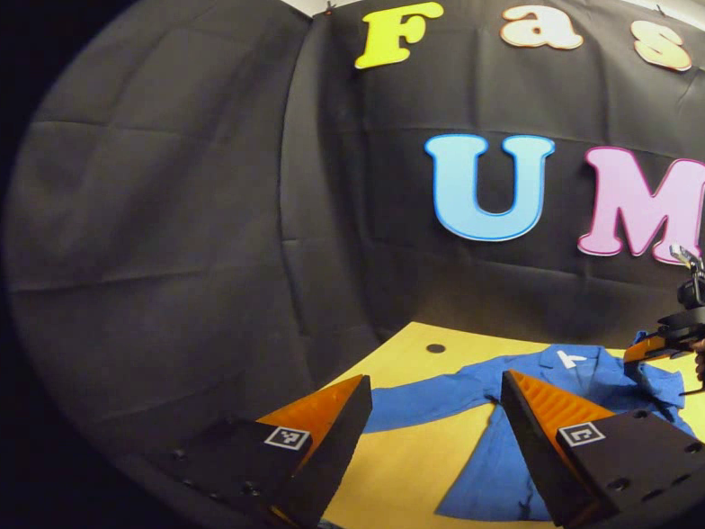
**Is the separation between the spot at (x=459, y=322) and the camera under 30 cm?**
No

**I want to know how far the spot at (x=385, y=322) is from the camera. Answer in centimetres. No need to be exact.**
~94 cm

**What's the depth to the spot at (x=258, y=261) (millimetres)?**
~747 mm

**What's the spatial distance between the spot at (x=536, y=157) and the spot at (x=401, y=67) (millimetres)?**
~475 mm

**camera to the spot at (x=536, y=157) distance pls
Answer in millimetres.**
~495 mm

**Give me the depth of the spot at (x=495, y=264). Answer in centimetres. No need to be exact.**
~65 cm

